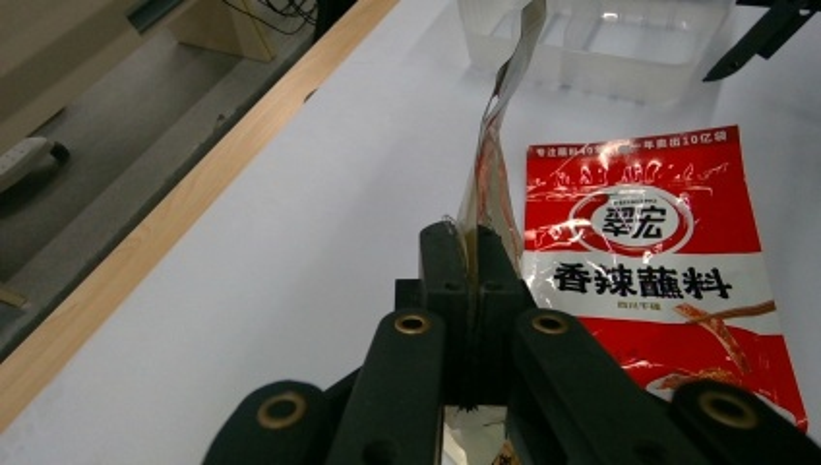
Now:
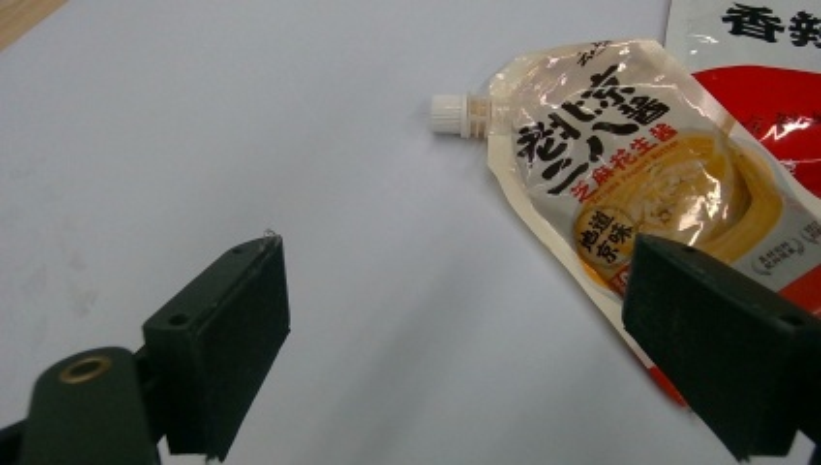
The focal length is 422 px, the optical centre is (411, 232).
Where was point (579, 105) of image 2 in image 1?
hidden
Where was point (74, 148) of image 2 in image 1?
[127, 439]
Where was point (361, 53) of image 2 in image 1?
[324, 330]
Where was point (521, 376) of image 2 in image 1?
out of view
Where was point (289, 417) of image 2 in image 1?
out of view
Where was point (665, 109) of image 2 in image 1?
hidden
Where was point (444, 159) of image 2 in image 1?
hidden
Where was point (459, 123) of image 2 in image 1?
hidden
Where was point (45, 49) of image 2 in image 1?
[99, 355]
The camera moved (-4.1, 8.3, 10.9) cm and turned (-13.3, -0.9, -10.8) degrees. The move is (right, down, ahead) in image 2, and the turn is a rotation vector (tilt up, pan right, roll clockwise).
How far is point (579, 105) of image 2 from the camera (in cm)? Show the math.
Same point in image 1: hidden, so can't triangulate
Depth by eye: about 18.7 cm
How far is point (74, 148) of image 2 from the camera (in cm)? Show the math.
Same point in image 1: (127, 439)
Lens distortion: small
Corrected for the turn = (127, 439) rotated by (13.3, 0.9, 10.8) degrees = (132, 277)
Parallax in y = 277 - 148 = 129 px
Pixels from centre = 277 - 232 = 45 px
Depth = (focal length * move down - pixels from centre * move ahead) / parallax = (422 * 8.3 - 45 * 10.9) / 129 = (3502.6 - 490.5) / 129 = 3012.1 / 129 = 23.3 cm
